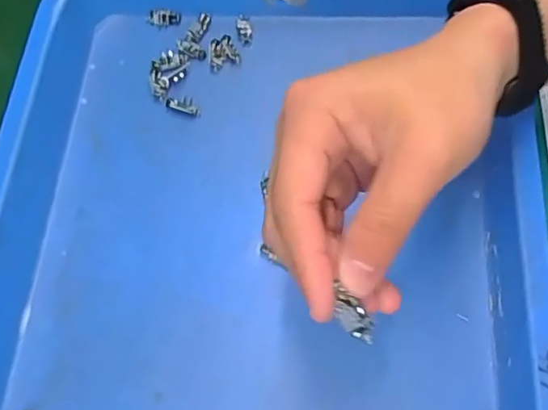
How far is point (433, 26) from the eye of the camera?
422 millimetres

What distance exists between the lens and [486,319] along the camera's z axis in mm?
325

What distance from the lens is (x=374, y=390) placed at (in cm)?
32.1

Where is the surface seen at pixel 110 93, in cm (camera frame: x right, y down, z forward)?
(-12.1, -8.3, 43.1)

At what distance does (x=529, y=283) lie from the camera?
1.013 ft

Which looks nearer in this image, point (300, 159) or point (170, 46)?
point (300, 159)

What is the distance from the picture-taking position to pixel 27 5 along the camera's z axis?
496mm

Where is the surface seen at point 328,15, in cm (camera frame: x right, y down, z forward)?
(4.3, -14.6, 43.1)

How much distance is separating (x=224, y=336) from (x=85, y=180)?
146 millimetres

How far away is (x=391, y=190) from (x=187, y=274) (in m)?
0.183

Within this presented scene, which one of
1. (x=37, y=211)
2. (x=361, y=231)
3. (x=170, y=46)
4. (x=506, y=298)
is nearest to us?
(x=361, y=231)

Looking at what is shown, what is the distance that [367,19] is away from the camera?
1.404 feet

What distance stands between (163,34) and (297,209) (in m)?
0.284

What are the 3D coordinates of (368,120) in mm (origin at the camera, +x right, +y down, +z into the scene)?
(37, -33, 217)

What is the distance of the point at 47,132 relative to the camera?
1.370 ft

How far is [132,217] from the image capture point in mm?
373

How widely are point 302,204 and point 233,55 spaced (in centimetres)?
24.3

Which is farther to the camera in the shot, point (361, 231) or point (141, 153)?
point (141, 153)

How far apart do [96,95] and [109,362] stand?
0.652 ft

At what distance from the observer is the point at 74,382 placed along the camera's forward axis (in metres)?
0.346

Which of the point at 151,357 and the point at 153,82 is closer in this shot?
the point at 151,357

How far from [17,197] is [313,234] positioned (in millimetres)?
268

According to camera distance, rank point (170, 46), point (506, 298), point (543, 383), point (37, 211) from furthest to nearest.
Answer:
point (170, 46), point (37, 211), point (506, 298), point (543, 383)
